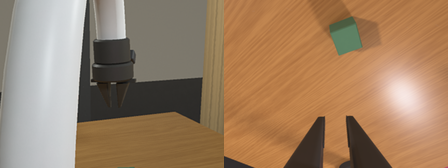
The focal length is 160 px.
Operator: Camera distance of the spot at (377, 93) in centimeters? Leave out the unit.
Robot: 32.3
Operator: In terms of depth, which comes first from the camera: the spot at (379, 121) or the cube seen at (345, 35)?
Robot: cube seen at (345, 35)
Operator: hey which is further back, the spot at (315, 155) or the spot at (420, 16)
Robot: spot at (420, 16)
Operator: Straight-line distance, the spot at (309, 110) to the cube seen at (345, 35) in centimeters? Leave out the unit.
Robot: 19.0
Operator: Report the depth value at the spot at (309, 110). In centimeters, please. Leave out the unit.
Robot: 33.8
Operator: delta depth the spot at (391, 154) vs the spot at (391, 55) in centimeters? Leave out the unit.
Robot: 20.3
